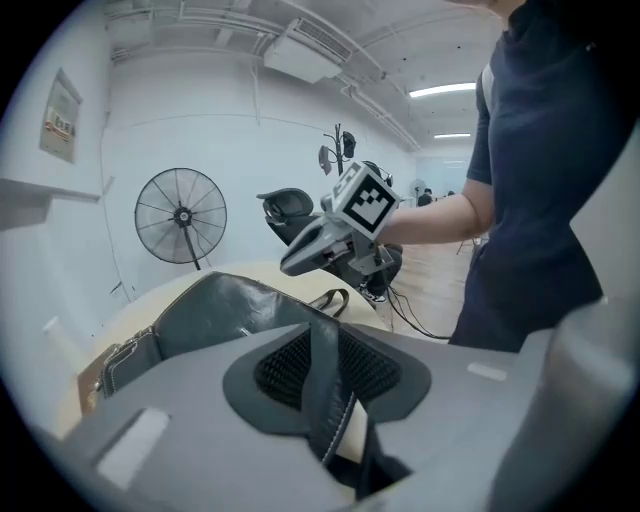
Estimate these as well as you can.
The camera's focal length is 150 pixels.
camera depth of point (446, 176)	146.9in
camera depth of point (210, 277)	7.2in
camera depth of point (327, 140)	83.4in
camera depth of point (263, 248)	70.6in
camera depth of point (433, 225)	9.4in
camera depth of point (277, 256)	77.0in
